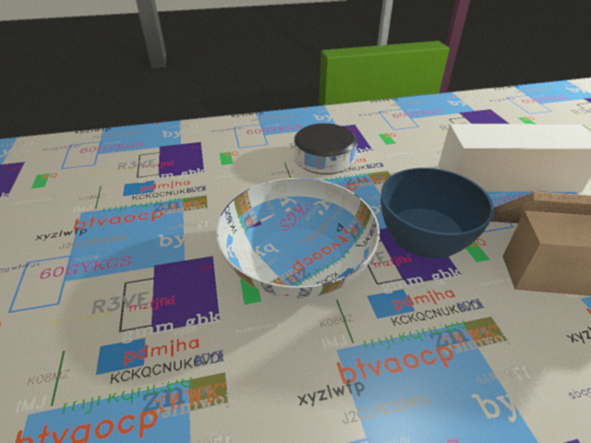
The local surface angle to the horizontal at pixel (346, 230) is 47 degrees.
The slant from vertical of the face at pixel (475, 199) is 11 degrees.
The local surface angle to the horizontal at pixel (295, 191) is 68 degrees.
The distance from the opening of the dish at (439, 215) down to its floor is 4.6 cm.
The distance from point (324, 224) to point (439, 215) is 13.8 cm.
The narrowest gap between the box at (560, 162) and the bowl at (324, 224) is 14.9 cm.
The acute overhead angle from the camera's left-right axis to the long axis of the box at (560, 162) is 1 degree.
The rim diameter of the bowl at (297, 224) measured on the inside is 15.1 cm.
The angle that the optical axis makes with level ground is 41 degrees.
